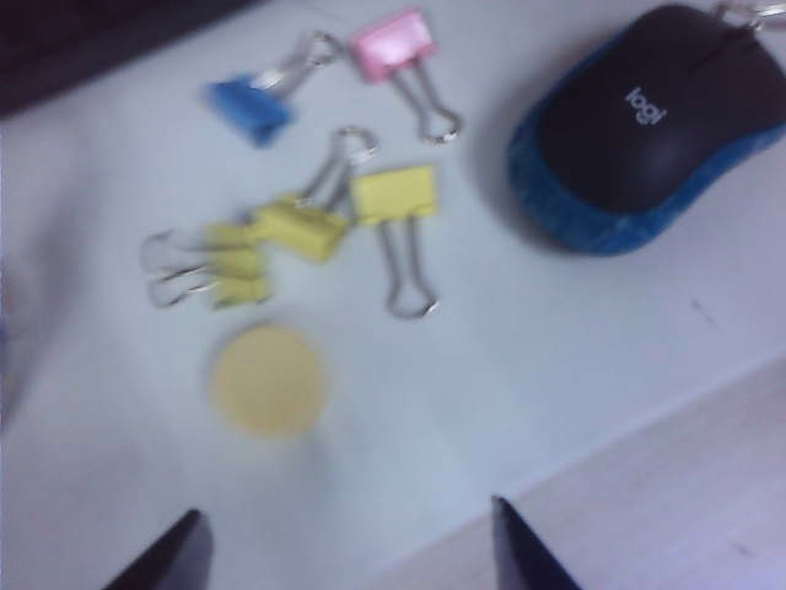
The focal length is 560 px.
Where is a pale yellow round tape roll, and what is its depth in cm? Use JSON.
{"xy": [268, 382], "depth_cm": 16.5}
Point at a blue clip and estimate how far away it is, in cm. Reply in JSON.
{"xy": [248, 107], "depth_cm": 19.5}
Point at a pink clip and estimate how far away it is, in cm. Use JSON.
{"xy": [393, 42], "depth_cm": 20.0}
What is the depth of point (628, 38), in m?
0.165
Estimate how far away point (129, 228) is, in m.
0.193
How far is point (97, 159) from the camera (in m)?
0.201
